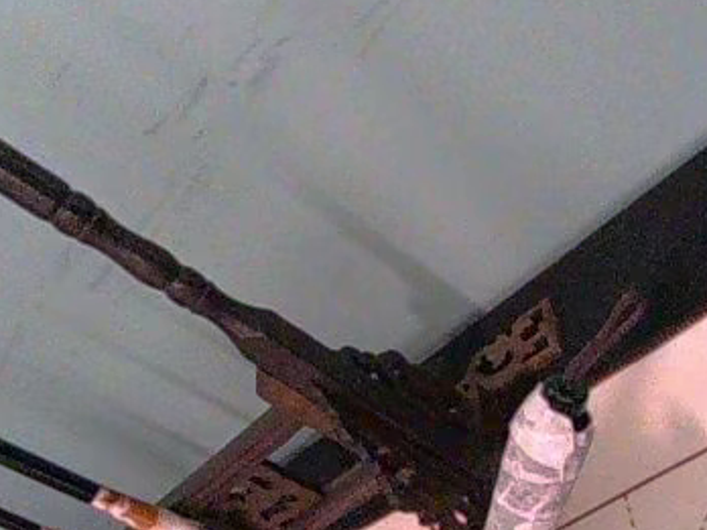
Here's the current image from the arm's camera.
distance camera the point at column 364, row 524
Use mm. 392 millimetres
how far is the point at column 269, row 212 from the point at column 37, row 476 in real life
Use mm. 161 millimetres
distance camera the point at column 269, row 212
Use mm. 393 millimetres
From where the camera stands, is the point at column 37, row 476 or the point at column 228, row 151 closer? the point at column 37, row 476
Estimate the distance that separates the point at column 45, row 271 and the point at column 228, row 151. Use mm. 123 millimetres
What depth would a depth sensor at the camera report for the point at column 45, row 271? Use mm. 417 millimetres
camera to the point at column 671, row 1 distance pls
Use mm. 327 millimetres
